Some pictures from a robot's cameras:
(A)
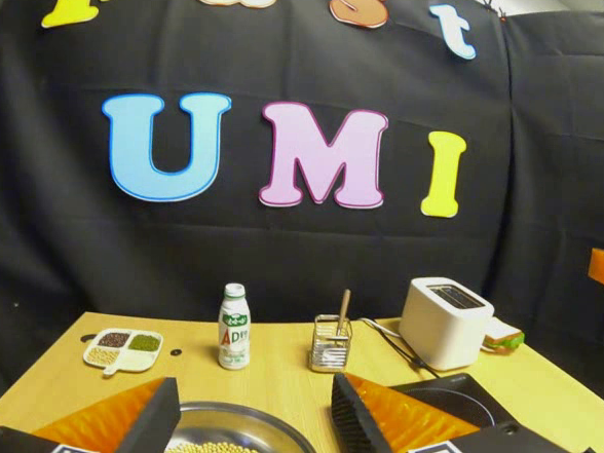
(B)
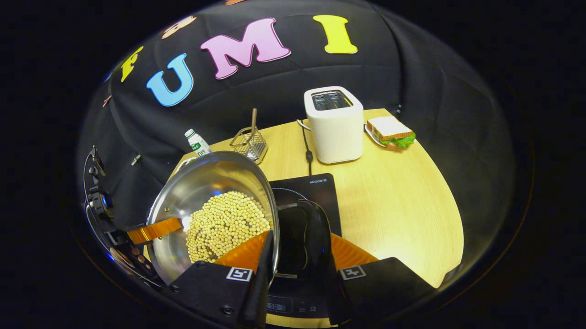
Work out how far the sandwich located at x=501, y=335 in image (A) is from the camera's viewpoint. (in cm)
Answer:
Approximately 62.8 cm.
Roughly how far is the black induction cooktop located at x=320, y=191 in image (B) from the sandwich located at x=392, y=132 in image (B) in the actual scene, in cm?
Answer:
Looks like 26.9 cm.
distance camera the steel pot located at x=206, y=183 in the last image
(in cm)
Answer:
Roughly 23.4 cm.
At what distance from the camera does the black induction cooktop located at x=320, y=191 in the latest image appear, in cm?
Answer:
Close to 28.3 cm.
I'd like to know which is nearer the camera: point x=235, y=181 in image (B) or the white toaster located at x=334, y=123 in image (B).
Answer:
point x=235, y=181 in image (B)
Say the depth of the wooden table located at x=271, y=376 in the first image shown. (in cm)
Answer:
It's 60.0 cm away.
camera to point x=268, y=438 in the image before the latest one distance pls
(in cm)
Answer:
The depth is 39.2 cm.
